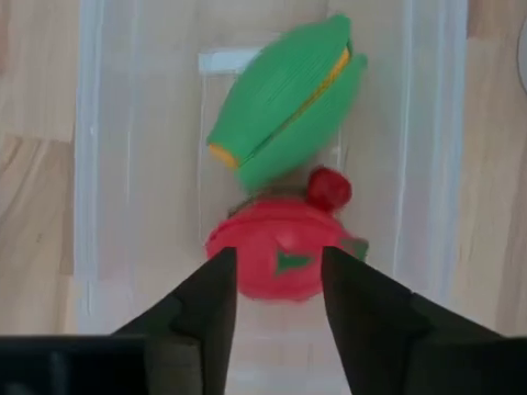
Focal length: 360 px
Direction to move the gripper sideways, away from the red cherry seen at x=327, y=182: left.
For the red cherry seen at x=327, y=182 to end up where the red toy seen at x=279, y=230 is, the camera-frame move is 2.4 cm to the left, 2.2 cm down and 1.8 cm back.
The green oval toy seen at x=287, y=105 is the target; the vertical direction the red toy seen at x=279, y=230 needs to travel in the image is up.
